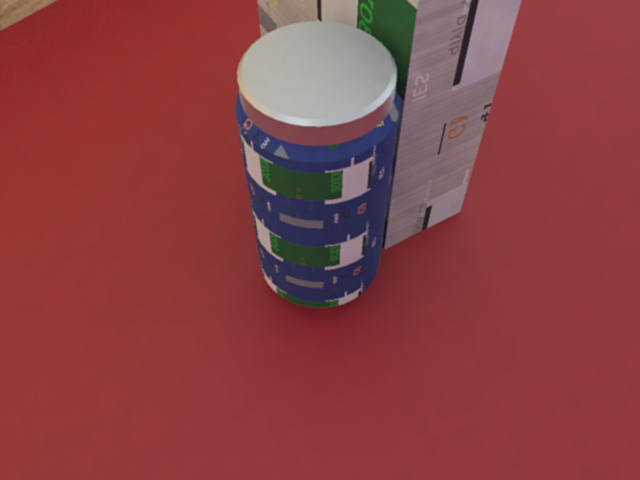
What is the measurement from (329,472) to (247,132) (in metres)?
0.176

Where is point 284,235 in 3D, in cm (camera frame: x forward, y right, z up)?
(30.7, -1.8, 0.2)

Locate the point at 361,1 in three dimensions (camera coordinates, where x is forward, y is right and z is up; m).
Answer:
(0.284, 0.020, 0.112)

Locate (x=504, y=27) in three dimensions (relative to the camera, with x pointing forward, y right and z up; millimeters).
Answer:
(287, 88, 101)

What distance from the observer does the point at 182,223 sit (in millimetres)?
404

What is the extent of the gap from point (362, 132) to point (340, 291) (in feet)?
0.393

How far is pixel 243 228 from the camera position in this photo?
0.401 meters

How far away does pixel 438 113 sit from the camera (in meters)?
0.310

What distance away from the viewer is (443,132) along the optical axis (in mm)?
325

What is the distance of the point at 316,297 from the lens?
0.349m

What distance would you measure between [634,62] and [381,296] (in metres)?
0.313

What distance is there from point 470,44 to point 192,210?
0.215 meters

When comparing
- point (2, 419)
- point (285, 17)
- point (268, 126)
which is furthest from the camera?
point (285, 17)

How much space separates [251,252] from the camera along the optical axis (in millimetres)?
390

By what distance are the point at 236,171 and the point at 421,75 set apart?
0.187m

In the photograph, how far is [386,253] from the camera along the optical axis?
389 mm

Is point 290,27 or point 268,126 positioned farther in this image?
point 290,27

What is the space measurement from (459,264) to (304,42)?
0.591 feet

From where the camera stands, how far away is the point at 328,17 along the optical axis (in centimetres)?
32.1

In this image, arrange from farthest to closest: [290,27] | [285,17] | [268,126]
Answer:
1. [285,17]
2. [290,27]
3. [268,126]

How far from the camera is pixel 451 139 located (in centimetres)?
33.5

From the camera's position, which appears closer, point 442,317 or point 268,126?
point 268,126

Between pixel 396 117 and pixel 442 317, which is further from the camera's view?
pixel 442 317
